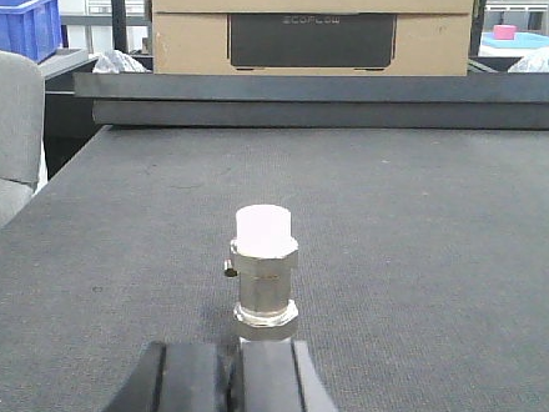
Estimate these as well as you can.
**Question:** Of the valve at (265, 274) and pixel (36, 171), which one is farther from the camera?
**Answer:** pixel (36, 171)

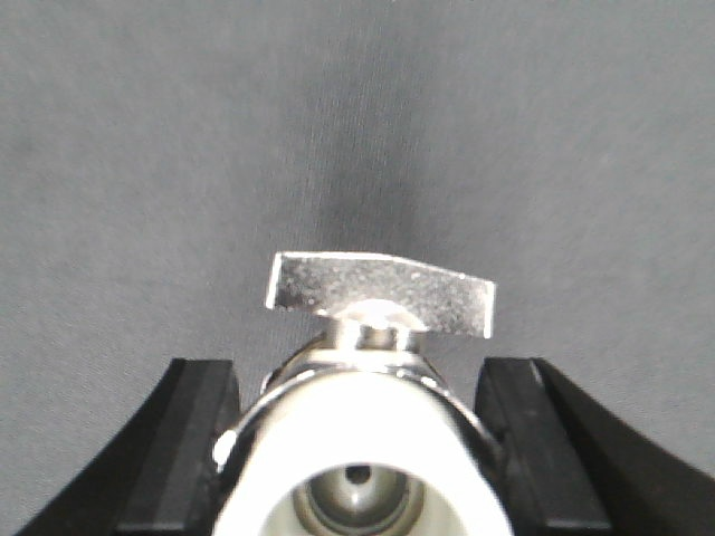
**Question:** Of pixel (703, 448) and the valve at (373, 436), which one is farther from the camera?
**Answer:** pixel (703, 448)

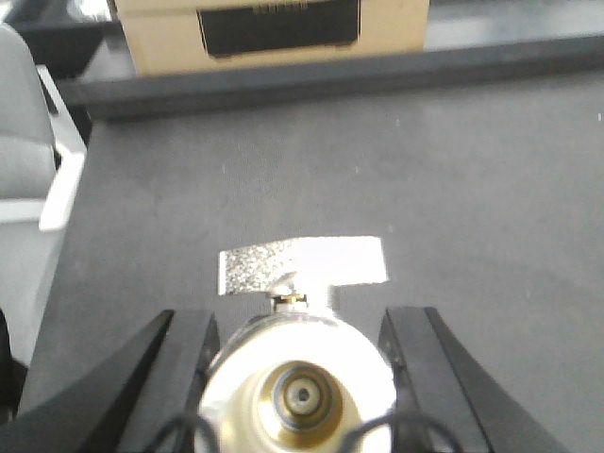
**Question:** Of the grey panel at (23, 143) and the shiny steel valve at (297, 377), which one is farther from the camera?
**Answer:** grey panel

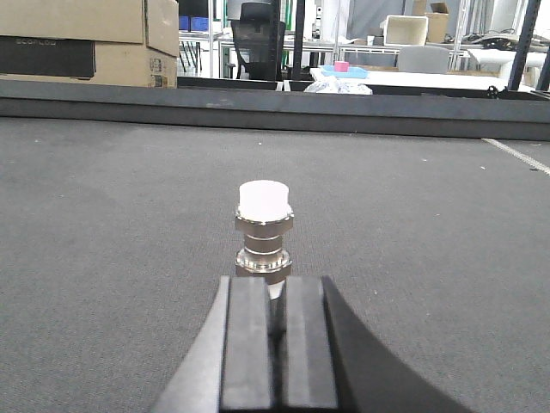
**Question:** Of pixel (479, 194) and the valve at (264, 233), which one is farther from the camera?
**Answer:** pixel (479, 194)

